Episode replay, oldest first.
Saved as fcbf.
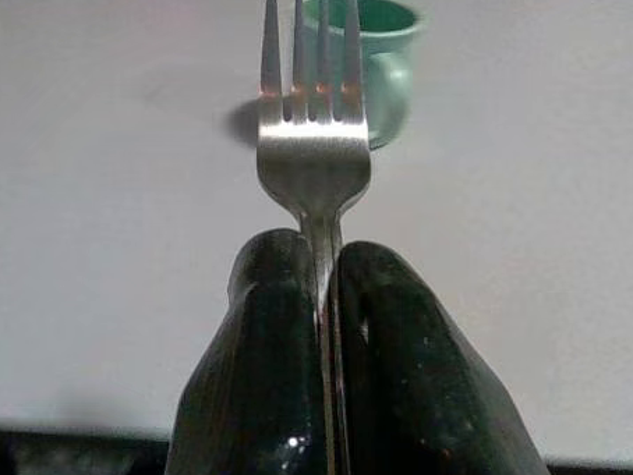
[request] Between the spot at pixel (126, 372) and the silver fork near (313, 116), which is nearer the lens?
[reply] The silver fork near (313, 116)
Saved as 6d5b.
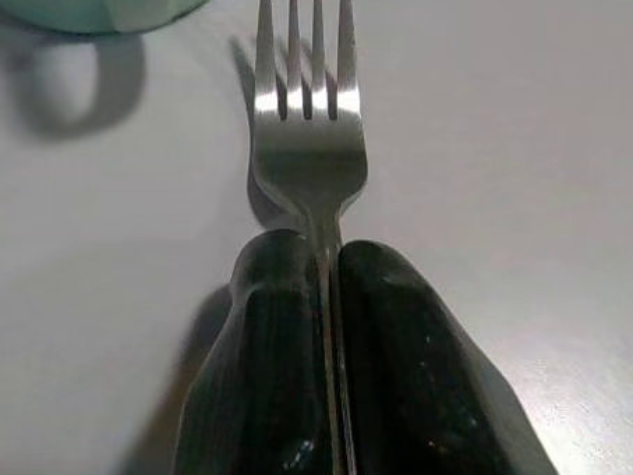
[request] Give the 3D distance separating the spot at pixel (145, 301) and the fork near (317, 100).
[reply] ~0.060 m
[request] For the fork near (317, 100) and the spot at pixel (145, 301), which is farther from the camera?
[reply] The fork near (317, 100)
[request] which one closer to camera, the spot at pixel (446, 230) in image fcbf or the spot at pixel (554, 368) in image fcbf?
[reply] The spot at pixel (554, 368) in image fcbf
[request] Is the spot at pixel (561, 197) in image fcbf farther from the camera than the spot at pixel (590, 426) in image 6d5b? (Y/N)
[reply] Y
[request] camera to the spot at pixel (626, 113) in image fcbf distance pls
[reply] ~0.406 m
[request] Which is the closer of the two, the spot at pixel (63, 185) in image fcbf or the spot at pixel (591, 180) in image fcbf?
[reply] The spot at pixel (63, 185) in image fcbf
